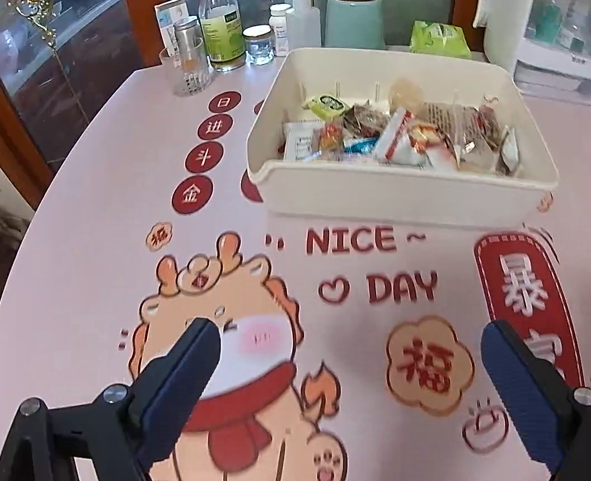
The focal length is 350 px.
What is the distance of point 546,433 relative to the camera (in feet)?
0.184

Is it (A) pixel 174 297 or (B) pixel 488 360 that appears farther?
(A) pixel 174 297

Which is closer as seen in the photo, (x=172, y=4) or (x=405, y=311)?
(x=405, y=311)

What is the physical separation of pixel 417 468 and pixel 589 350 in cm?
21.3

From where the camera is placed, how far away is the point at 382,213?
34.5 cm

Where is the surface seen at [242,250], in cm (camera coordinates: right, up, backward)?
(-5.7, -1.0, -36.4)

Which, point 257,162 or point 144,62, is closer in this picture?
point 257,162

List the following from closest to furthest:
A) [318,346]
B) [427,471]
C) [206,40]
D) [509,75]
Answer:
[427,471], [318,346], [509,75], [206,40]

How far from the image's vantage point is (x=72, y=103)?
4.079ft

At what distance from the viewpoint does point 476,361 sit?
0.265 m

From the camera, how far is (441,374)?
10.44 inches

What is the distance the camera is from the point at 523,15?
35.9 centimetres

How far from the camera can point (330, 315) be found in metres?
0.311

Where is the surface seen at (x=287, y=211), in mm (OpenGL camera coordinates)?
(-8, 31, -371)

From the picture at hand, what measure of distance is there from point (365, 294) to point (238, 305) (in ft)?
0.402

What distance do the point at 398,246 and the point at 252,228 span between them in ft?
0.519

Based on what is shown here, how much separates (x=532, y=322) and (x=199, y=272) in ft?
1.130

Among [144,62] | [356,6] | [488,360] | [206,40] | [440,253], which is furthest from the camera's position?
[144,62]

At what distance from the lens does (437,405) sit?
251 millimetres

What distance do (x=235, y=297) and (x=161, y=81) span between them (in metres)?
0.528

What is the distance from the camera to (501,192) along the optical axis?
28.0 centimetres

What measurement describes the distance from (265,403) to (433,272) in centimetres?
20.2

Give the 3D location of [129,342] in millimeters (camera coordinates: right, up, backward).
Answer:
(-175, -105, -317)
